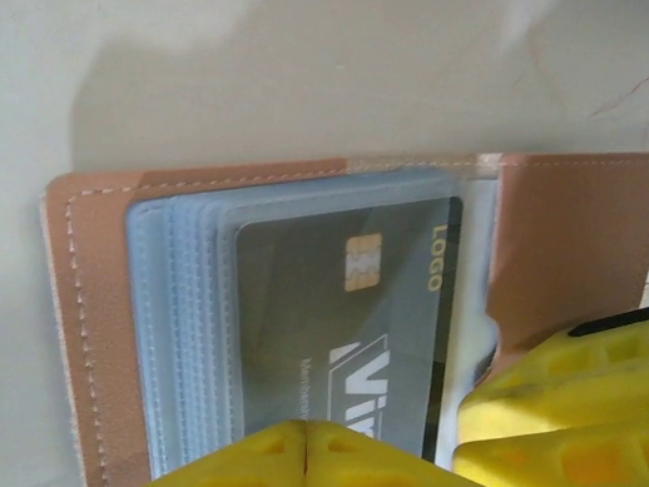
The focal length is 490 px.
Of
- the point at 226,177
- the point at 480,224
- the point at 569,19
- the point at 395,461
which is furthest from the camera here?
the point at 569,19

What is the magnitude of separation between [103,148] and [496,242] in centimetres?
8.7

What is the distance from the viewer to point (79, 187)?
0.258 ft

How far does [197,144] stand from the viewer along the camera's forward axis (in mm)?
89

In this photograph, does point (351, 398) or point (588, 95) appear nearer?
point (351, 398)

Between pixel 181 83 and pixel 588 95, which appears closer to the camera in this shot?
pixel 181 83

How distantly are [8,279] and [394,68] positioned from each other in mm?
87

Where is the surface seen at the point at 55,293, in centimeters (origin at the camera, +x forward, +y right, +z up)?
(7.7, -4.4, -0.8)

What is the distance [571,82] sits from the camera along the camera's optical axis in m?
0.15

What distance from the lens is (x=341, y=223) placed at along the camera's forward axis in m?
0.09

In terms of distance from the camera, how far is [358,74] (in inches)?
4.17

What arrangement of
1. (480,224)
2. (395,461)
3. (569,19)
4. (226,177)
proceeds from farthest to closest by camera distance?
(569,19)
(480,224)
(226,177)
(395,461)

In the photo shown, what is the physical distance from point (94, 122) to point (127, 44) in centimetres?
1.4

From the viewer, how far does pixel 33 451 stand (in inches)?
3.35

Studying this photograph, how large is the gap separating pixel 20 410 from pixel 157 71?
0.06m

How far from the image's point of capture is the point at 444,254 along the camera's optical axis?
10.9 cm

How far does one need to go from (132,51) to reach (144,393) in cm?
5.9

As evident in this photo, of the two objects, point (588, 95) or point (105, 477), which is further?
point (588, 95)

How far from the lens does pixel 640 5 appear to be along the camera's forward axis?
0.522 ft

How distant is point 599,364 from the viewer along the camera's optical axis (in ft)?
0.38

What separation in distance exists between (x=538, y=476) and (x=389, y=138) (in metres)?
0.07

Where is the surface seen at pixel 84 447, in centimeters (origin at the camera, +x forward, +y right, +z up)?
(8.4, -4.3, -3.7)

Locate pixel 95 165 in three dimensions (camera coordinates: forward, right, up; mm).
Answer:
(80, -38, 13)
